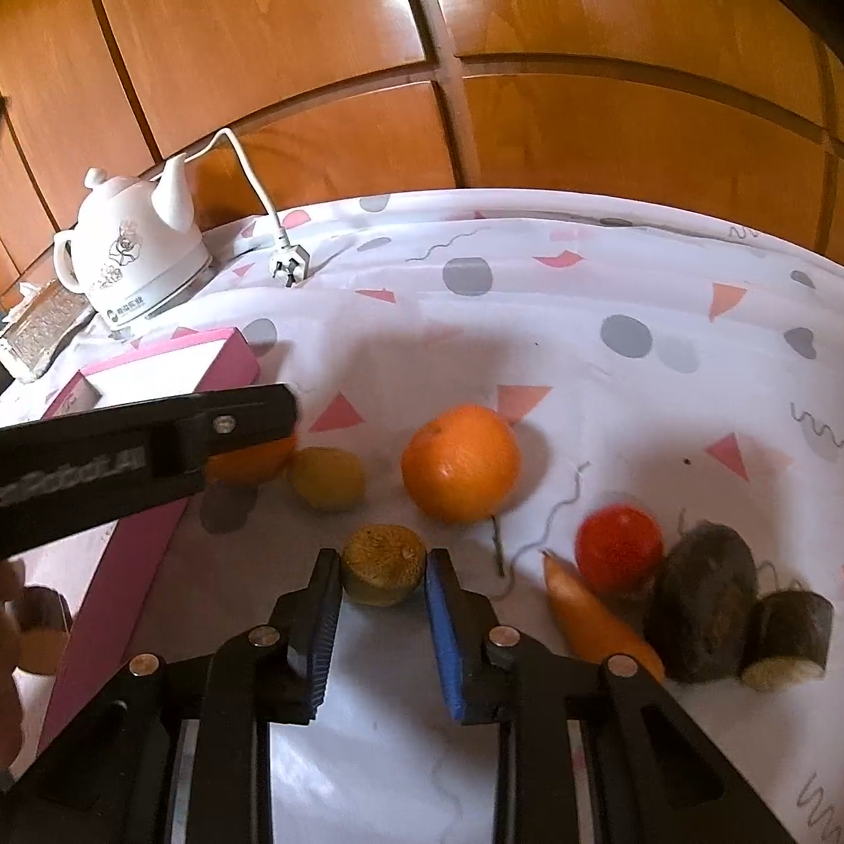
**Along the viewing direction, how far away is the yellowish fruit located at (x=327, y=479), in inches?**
Estimated at 5.5 inches.

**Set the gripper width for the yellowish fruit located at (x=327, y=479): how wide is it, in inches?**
My estimate is 1.1 inches.

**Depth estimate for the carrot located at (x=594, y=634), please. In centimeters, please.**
The carrot located at (x=594, y=634) sits about 9.0 centimeters away.

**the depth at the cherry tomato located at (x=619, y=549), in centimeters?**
9.7 centimeters.

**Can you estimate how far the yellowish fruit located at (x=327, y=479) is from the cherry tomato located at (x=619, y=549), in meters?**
My estimate is 0.099 meters.

